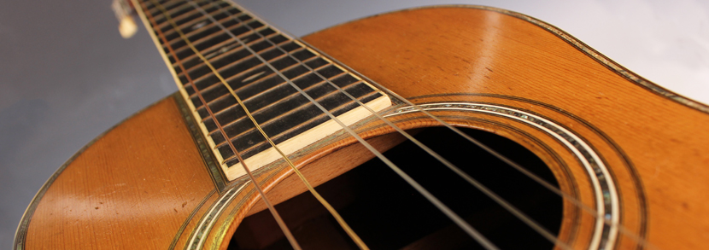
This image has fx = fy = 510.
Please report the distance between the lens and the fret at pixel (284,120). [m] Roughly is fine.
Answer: 0.16 m.
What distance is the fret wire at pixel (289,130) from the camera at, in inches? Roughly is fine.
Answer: 6 in.
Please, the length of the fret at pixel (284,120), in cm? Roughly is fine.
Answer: 5 cm.
